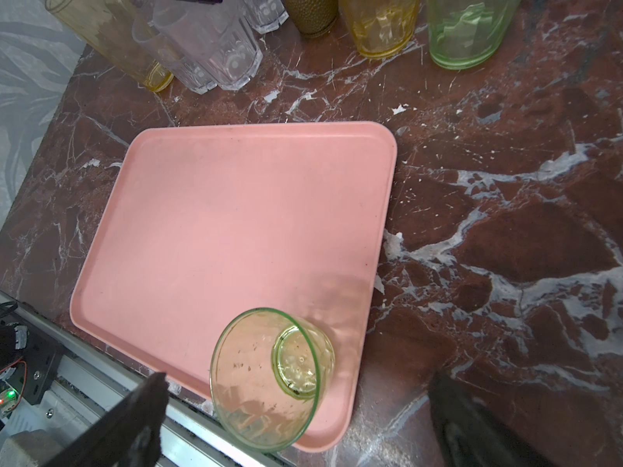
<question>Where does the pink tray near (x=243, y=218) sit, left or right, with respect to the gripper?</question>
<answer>I'd say left.</answer>
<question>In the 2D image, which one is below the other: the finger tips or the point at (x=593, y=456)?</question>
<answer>The point at (x=593, y=456) appears below the finger tips in the 2D image.</answer>
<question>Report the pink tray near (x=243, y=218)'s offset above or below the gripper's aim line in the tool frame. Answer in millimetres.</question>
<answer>Shift 29 millimetres down.</answer>
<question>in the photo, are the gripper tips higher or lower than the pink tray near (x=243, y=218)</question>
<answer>In the photo, the gripper tips appear lower than the pink tray near (x=243, y=218).</answer>
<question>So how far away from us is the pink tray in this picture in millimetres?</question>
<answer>I'd estimate 294 millimetres.</answer>
